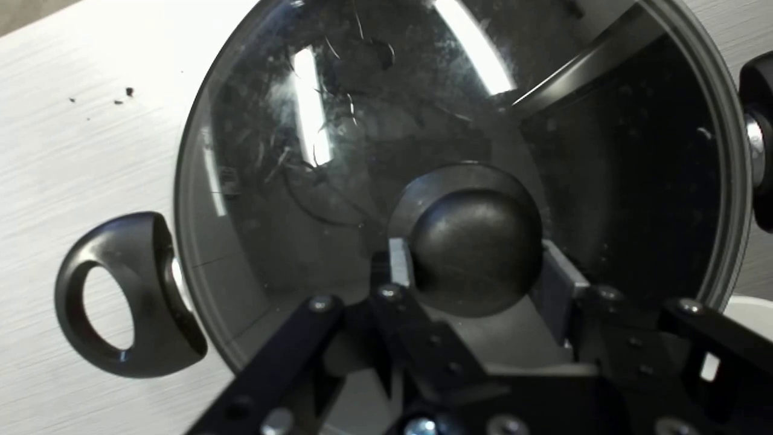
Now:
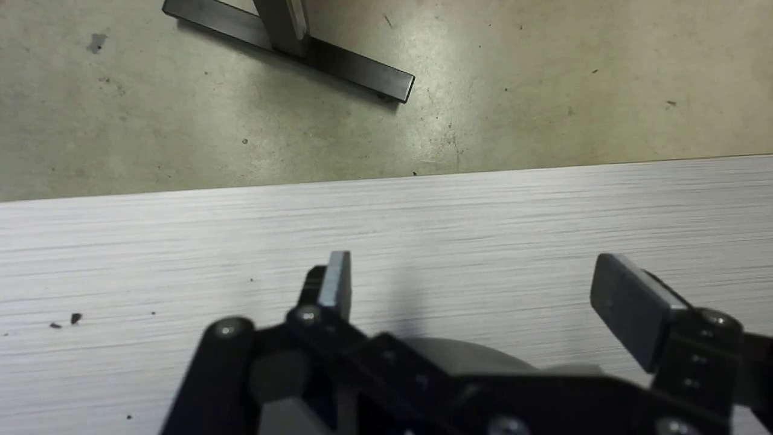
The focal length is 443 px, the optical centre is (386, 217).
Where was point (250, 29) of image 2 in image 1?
out of view
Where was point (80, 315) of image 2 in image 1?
[131, 89]
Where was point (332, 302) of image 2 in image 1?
on the gripper
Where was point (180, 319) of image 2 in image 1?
[203, 70]
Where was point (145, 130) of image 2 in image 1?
hidden
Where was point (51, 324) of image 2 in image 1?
[114, 101]
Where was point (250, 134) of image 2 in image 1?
hidden
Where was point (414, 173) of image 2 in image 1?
hidden
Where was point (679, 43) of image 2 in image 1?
out of view
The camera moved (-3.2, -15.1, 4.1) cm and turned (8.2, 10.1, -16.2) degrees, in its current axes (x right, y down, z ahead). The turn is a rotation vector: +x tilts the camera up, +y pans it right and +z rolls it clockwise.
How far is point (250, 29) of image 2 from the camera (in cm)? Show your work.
Match in image 1: out of view, so can't triangulate
Depth by eye ≈ 107.7 cm
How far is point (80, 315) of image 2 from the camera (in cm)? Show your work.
Match in image 1: (131, 89)
Lens distortion: small
Corrected for the turn = (131, 89) rotated by (-8.2, -10.1, 16.2) degrees = (73, 63)
Shift in y = 63 - 315 = -252 px
Pixels from centre = 63 - 217 = -154 px
Depth = (focal length × move down - pixels from centre × move ahead) / shift = (443 × (-15.1) - (-154) × 4.1) / (-252) = (-6689.3 - (-631.4)) / (-252) = -6057.9 / (-252) = 24.0 cm
